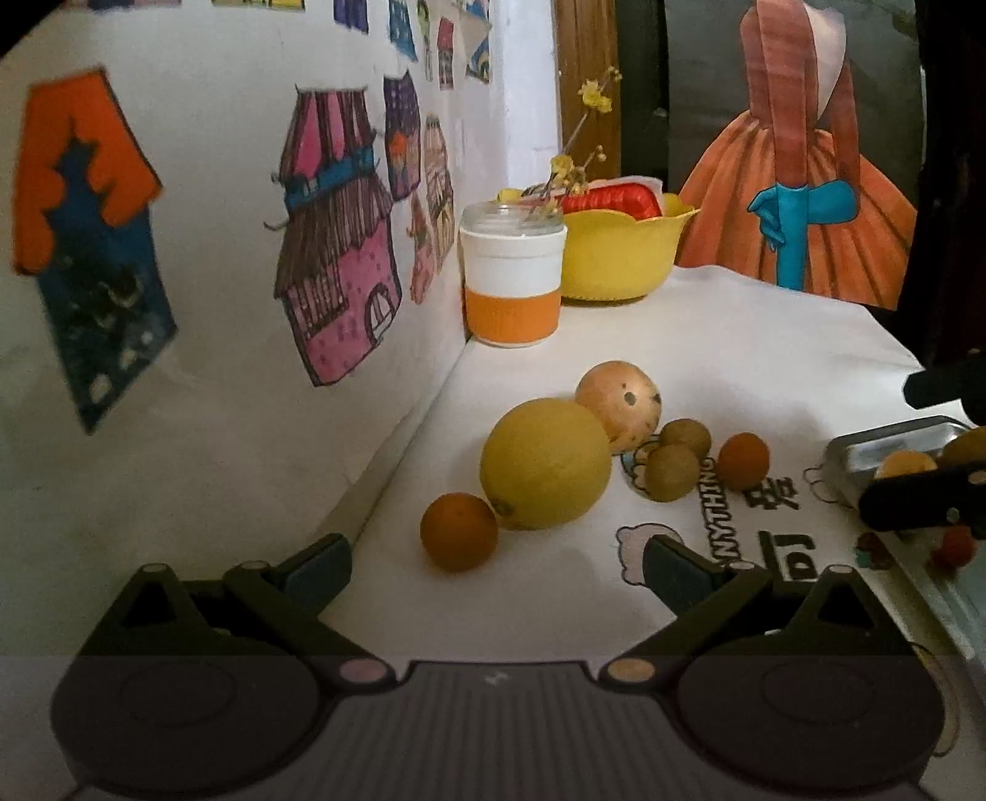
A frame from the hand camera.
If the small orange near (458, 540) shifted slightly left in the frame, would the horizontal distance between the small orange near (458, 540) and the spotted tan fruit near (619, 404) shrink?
no
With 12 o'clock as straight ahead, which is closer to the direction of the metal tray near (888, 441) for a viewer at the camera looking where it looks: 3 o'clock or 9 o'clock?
3 o'clock
